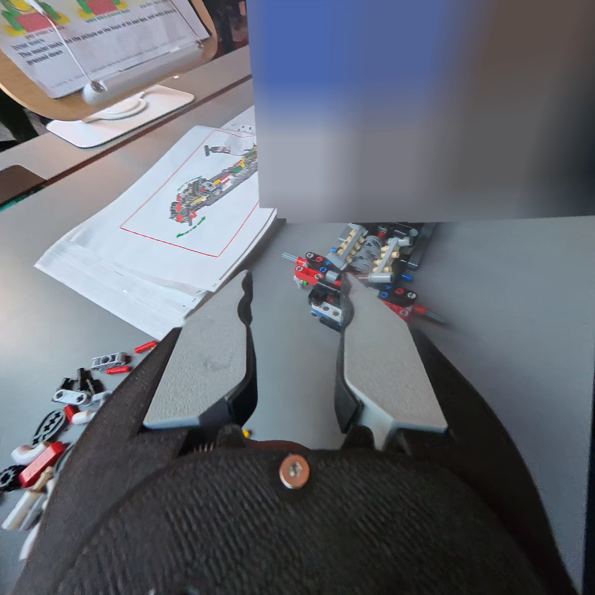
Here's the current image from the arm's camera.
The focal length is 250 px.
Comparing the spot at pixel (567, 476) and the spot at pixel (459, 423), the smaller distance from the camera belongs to the spot at pixel (459, 423).
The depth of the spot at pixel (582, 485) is 13.0 cm.
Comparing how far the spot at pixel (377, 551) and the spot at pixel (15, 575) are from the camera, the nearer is the spot at pixel (377, 551).
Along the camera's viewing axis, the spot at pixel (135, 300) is 21.4 cm out.
